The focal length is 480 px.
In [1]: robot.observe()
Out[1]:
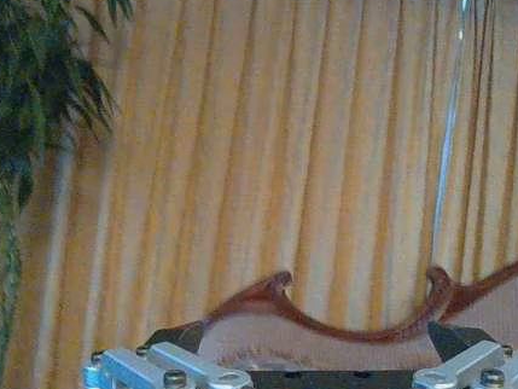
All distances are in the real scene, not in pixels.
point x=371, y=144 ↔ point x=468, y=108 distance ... 0.5 meters
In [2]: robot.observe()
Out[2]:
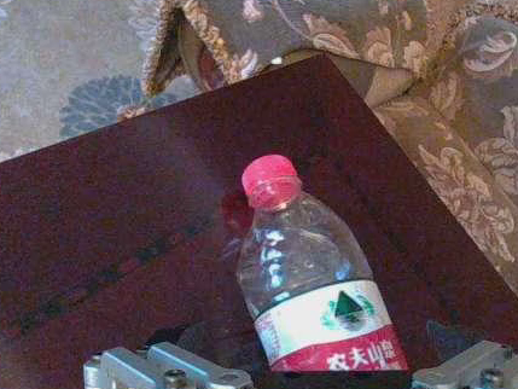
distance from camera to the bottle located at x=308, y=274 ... 0.2 meters
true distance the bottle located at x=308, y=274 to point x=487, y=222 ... 1.0 meters
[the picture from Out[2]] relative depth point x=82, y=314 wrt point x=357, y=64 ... -0.7 meters
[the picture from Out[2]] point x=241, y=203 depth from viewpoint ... 0.3 meters
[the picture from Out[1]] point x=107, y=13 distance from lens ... 2.3 meters
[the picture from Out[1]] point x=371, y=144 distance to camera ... 2.2 meters
